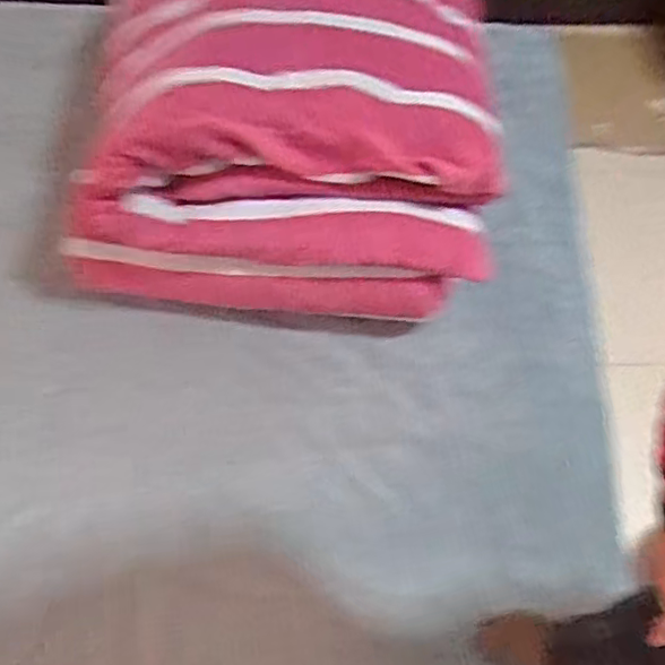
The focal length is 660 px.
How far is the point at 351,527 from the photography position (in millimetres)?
1004

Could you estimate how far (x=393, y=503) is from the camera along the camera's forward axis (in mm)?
1023

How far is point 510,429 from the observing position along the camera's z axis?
108.2cm

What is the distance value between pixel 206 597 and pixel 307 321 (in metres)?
0.454

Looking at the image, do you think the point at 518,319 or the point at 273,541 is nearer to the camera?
the point at 273,541

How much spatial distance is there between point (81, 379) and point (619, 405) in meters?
0.884

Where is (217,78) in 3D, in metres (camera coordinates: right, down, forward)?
(-0.152, -0.336, 0.879)

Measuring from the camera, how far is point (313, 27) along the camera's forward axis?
2.952ft

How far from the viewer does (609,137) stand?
1882mm

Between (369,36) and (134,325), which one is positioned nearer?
(369,36)

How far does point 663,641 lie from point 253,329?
73.8 cm

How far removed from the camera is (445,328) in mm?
1116

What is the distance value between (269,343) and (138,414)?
0.245 metres

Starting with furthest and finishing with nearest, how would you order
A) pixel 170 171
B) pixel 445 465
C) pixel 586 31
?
pixel 586 31 → pixel 445 465 → pixel 170 171

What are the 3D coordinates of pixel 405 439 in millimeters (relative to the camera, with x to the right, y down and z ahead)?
(117, 173, 1066)

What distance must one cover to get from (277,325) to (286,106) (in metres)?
0.371

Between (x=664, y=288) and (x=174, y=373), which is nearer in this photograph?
(x=174, y=373)

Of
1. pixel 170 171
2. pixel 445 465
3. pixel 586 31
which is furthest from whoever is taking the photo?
pixel 586 31

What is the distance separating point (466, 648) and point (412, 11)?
0.943 meters

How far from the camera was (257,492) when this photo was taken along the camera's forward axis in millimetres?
999

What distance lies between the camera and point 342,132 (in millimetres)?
924

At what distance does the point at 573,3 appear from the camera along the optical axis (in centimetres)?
175.5

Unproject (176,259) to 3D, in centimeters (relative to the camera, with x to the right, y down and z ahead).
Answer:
(-24.3, -11.4, 102.7)
